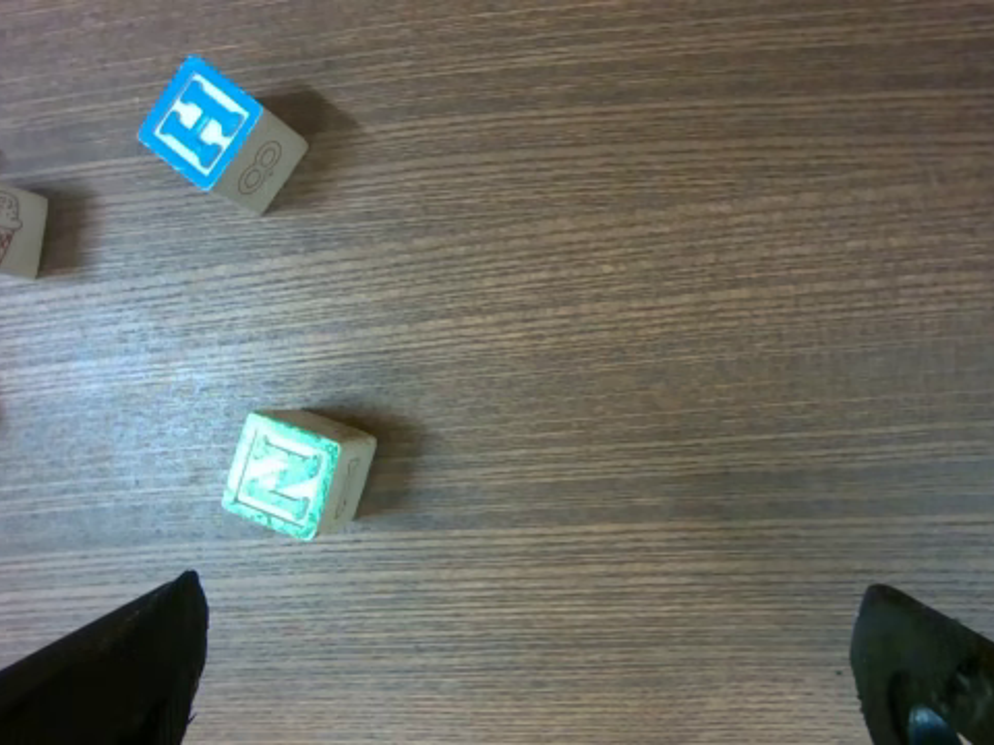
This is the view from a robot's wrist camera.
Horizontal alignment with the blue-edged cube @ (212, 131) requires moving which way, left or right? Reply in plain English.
Aligning the TCP with the blue-edged cube @ (212, 131) requires a shift to the left.
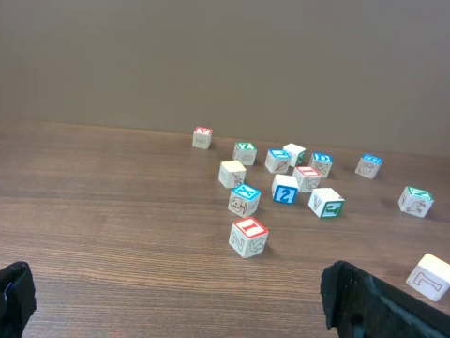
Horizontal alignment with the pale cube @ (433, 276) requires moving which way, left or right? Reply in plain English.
Aligning the TCP with the pale cube @ (433, 276) requires a shift to the right.
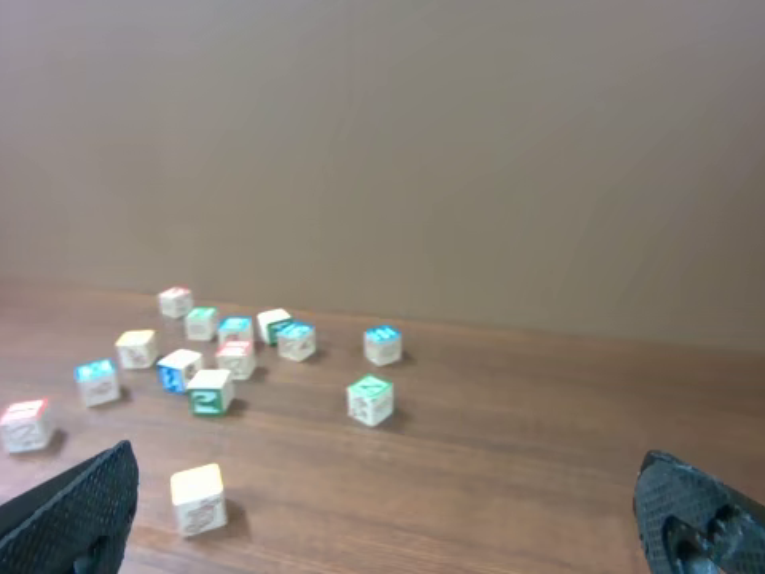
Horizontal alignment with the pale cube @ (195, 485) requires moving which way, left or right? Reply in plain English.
Aligning the TCP with the pale cube @ (195, 485) requires a shift to the left.
